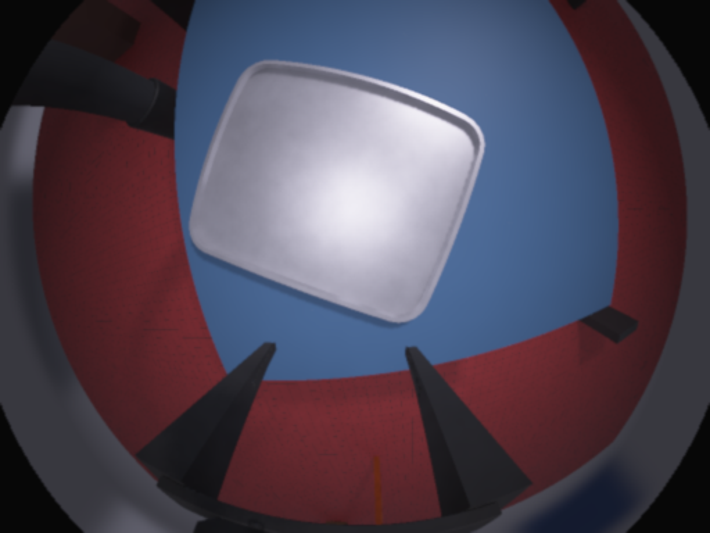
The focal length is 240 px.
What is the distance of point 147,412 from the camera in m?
1.300

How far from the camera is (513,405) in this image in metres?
1.117

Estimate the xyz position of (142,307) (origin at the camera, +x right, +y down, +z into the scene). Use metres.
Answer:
(-1.324, 0.255, 1.032)

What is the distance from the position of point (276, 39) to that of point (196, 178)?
8.63 inches

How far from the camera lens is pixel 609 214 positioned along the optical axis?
9.13 inches

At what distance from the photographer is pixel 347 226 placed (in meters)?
0.252

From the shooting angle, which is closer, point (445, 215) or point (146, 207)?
point (445, 215)

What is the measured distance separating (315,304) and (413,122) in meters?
0.239

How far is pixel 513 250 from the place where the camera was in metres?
0.254

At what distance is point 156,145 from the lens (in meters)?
0.824

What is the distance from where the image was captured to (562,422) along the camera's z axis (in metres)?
1.206

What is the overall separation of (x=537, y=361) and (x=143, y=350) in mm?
2577

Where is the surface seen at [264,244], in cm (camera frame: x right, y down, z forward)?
(-10.5, -2.5, 25.8)

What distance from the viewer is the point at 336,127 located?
0.746ft

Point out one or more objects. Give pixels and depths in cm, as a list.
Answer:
- tray (337,186): 24.2 cm

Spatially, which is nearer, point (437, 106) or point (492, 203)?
point (437, 106)

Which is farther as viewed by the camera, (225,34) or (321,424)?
(321,424)

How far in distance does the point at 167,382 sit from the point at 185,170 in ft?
5.656
